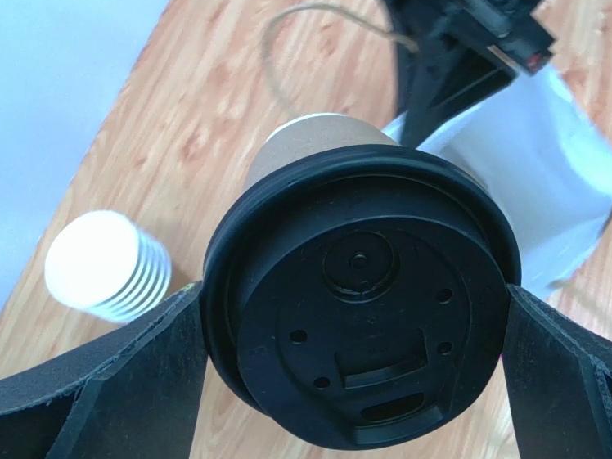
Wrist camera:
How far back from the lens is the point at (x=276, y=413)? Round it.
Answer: 14 cm or so.
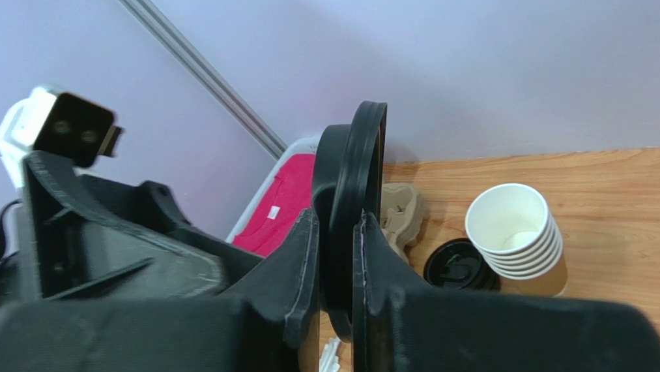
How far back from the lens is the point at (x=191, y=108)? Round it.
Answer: 86 cm or so.
